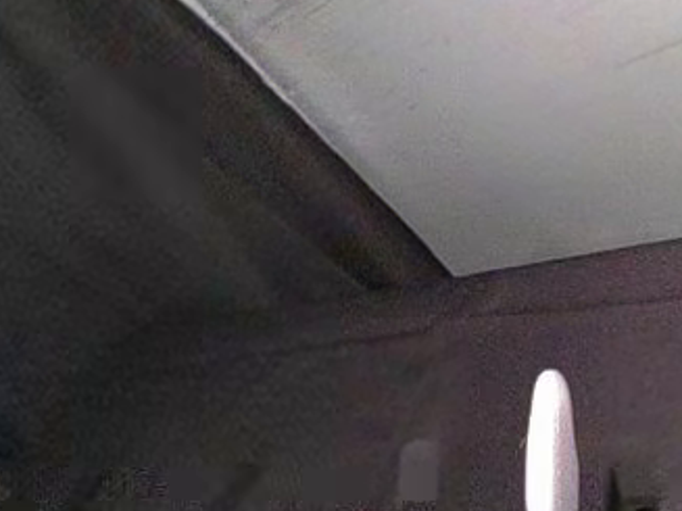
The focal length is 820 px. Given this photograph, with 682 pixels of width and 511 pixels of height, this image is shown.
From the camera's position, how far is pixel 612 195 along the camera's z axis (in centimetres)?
86.6

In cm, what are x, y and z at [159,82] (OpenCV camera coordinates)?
(-20.4, -19.9, 96.2)

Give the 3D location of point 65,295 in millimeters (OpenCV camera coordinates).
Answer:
(-305, 42, 990)

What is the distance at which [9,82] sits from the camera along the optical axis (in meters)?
0.922

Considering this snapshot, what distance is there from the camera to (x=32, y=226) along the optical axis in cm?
96.0

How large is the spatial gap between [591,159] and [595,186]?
0.041 m

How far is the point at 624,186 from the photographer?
0.848 m

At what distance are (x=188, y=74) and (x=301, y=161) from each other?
0.164 m

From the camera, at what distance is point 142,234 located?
3.306 ft

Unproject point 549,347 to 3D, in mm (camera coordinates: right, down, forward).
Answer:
(113, 50, 441)

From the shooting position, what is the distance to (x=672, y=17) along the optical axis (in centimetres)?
66.1

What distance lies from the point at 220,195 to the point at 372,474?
59.6 centimetres

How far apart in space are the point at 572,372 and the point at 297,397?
9.58 inches

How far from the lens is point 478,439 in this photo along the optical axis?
1.436 ft

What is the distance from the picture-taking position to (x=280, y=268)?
106.9 cm

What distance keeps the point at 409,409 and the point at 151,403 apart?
366mm

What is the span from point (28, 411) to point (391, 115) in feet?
1.699

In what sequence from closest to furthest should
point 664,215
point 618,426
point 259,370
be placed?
point 618,426 < point 259,370 < point 664,215

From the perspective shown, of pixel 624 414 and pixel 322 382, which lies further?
pixel 322 382

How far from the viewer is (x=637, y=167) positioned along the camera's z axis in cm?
81.8

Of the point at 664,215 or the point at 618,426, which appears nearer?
the point at 618,426

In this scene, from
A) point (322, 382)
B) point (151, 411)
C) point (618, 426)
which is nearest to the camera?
point (618, 426)

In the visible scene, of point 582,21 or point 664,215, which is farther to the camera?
point 664,215
